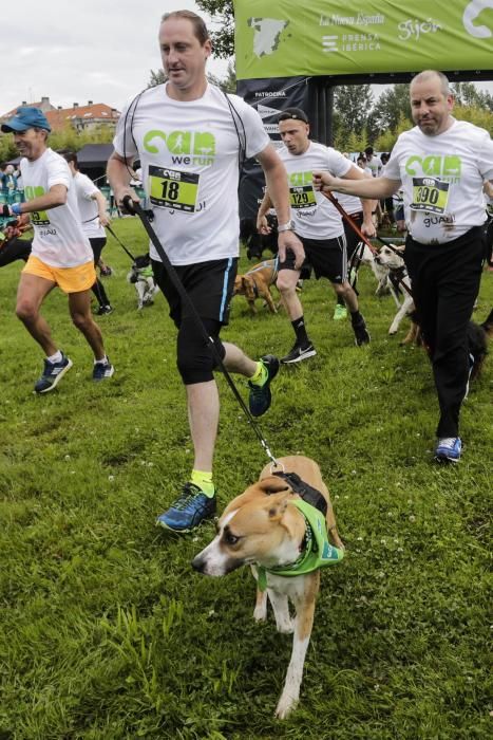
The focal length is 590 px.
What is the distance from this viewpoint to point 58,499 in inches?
148

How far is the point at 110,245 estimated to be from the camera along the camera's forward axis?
56.4ft

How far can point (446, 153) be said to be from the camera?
3.84 m

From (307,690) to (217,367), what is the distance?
173cm

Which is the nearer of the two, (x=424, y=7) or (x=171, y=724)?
(x=171, y=724)

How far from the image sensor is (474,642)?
2480mm

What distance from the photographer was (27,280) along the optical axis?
5504mm

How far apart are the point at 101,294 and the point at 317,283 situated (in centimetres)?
369

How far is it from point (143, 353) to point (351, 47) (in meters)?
9.13

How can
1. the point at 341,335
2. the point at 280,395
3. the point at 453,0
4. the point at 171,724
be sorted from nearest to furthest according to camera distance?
the point at 171,724, the point at 280,395, the point at 341,335, the point at 453,0

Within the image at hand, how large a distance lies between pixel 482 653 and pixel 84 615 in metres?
1.73

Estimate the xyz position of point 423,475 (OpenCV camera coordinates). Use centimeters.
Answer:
(114, 67, 380)

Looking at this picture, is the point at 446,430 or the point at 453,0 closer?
the point at 446,430

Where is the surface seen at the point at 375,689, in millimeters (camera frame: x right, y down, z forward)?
(501, 1243, 2303)

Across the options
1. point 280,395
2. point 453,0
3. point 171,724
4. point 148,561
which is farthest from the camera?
point 453,0

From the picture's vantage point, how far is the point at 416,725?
213 cm

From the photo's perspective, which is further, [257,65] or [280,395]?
[257,65]

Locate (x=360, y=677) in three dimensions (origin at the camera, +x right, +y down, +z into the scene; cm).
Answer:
(46, 123, 237)

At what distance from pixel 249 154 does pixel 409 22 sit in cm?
1084

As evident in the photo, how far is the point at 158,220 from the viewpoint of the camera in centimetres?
337

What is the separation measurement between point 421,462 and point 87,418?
2.82 meters

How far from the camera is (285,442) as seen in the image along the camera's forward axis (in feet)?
14.5

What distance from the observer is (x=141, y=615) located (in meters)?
2.73
